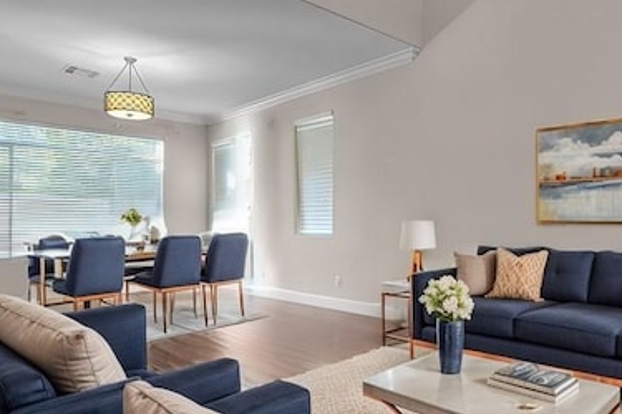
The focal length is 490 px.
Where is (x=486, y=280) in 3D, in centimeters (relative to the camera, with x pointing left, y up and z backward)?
(-137, -57, -362)

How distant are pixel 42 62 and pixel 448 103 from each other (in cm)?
422

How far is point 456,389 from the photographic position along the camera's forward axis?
207 centimetres

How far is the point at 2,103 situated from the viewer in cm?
665

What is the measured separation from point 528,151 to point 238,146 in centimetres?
477

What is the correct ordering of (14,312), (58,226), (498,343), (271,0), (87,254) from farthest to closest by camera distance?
(58,226)
(87,254)
(271,0)
(498,343)
(14,312)

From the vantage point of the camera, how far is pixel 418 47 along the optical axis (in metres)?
4.76

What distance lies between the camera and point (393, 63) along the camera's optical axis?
507cm

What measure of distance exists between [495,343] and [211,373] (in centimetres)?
222

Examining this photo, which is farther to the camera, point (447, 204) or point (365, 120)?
point (365, 120)

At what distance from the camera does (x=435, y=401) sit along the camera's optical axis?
1.96 metres

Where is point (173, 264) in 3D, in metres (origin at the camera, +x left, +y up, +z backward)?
(1.33, -0.57, -5.10)

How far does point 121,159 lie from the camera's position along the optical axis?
7.62 meters

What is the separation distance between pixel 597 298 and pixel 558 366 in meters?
0.70

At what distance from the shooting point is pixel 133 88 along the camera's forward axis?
644 cm

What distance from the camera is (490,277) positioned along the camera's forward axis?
3.65 meters

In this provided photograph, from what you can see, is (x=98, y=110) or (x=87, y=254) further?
(x=98, y=110)

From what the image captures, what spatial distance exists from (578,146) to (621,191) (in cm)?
48

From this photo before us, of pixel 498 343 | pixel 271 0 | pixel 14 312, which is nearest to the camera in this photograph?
pixel 14 312

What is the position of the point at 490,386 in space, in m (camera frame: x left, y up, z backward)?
(-0.80, -0.80, -2.07)

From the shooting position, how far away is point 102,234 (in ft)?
24.0

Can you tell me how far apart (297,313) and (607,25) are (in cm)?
412

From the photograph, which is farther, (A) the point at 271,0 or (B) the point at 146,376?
(A) the point at 271,0
